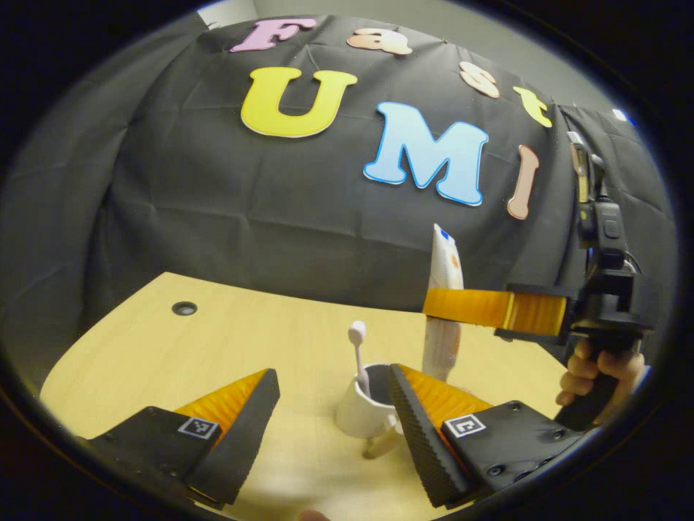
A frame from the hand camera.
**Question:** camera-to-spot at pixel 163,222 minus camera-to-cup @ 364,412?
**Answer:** 0.35 m

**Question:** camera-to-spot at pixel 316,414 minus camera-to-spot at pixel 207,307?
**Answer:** -0.19 m

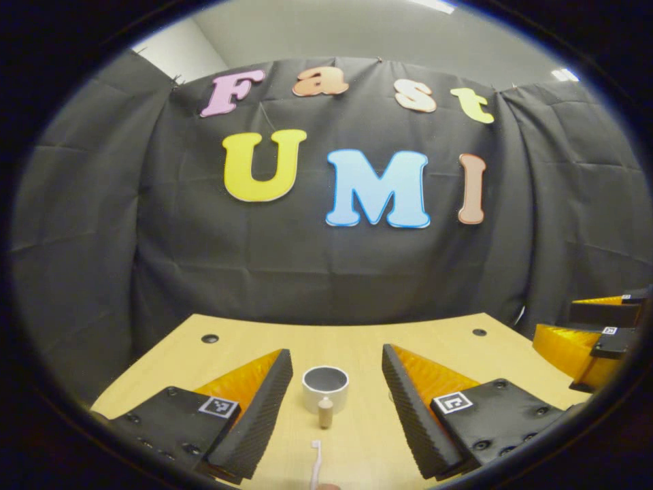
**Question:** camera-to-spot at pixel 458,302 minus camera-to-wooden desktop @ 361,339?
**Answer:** 0.15 m

